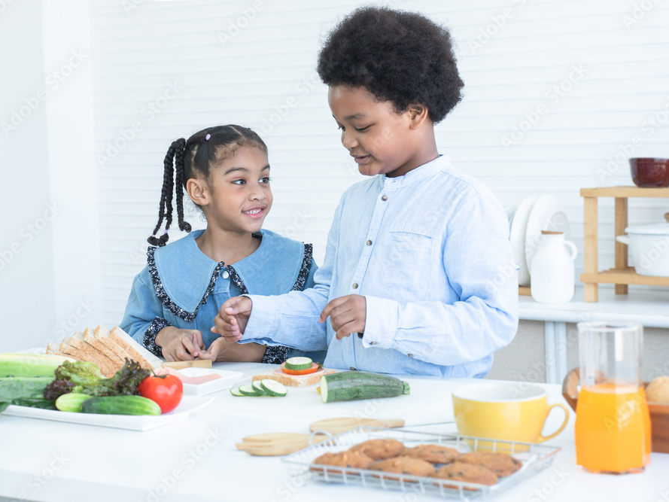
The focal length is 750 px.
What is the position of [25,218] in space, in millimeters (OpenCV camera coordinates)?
(-1695, -177, 4102)

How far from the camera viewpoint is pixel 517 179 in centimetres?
327

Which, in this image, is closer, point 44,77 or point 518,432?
point 518,432

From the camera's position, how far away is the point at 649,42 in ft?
9.73

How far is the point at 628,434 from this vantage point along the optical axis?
95 centimetres

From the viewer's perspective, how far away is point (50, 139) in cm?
409

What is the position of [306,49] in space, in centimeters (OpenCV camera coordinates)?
(-14, -101, 374)

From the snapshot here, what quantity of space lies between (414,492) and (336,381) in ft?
1.53

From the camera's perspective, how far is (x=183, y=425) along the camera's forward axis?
4.11 feet

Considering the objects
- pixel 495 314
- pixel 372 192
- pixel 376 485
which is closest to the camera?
pixel 376 485

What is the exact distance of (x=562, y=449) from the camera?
1073 millimetres

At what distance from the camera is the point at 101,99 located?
4319 mm

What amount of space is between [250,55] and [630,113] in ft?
6.24

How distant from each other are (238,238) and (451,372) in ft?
2.61

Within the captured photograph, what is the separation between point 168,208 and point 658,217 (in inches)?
75.4

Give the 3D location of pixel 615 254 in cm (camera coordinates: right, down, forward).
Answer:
(110, 1, 291)

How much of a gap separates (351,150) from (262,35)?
7.70 ft

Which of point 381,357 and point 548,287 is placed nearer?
point 381,357

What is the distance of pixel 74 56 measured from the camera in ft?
13.8

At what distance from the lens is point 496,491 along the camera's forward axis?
2.89 feet

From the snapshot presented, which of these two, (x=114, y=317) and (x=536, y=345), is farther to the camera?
(x=114, y=317)

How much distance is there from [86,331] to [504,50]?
228cm

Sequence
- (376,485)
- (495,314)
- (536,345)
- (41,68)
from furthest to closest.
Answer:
(41,68), (536,345), (495,314), (376,485)
